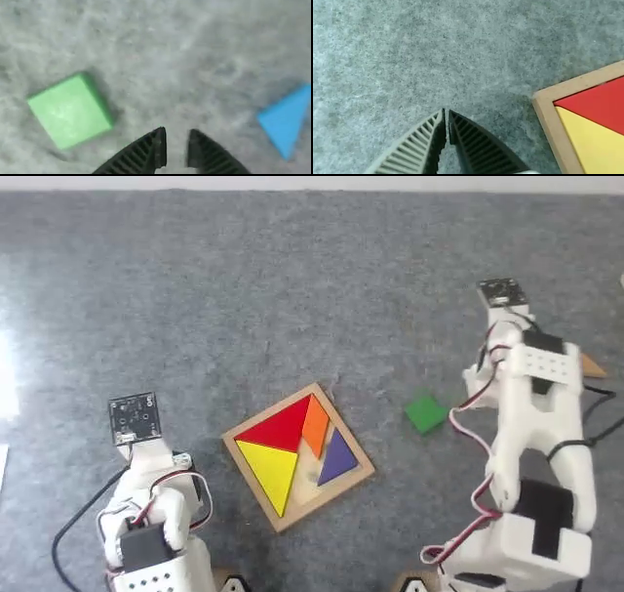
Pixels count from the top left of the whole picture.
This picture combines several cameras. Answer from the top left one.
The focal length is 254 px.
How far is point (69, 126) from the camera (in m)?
0.148
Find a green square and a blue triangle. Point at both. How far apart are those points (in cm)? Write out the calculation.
Green square: at (70, 109), depth ≈ 14.6 cm
Blue triangle: at (285, 119), depth ≈ 14.7 cm
Gap in the image plane ≈ 12.4 cm
Depth gap = 14.7 − 14.6 = 0.1 cm
Distance = √(gap in the image plane² + depth gap²) = √(12.4² + 0.1²) = 12.4 cm
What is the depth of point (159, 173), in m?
0.169
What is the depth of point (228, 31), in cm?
14.2
